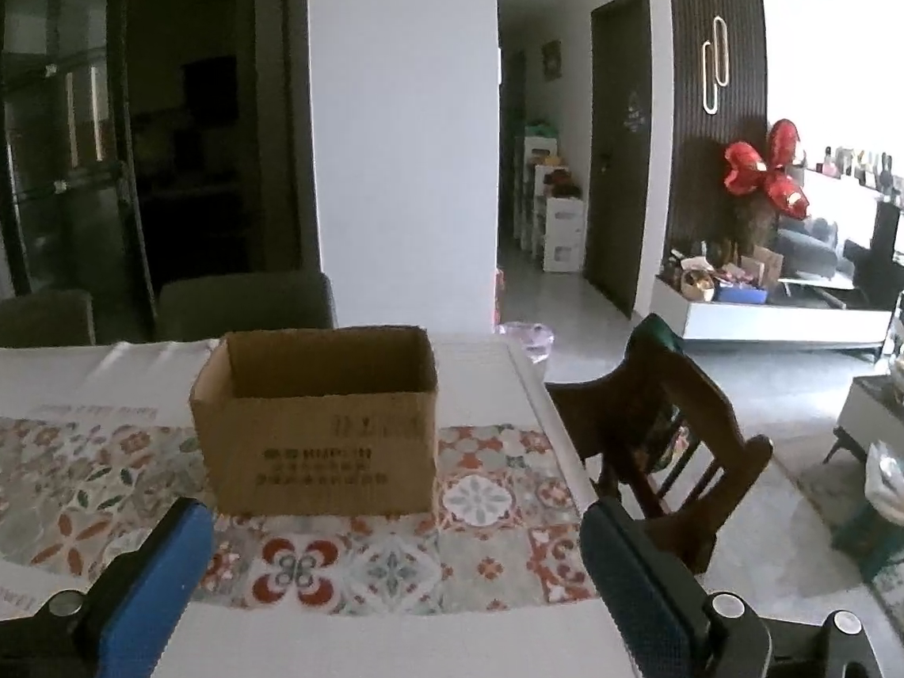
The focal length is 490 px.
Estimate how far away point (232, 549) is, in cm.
44.4
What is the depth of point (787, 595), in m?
0.969
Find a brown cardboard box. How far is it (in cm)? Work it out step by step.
Pixel: (308, 421)
Opposite edges: (195, 424), (435, 419)
Size in the image = sqrt((435 - 195)^2 + (424 - 419)^2) = 240 px
Physical size: about 22.3 cm
Depth = focal length * physical size / size in the image = 490 * 22.3 / 240 = 45.5 cm
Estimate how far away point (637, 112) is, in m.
2.439
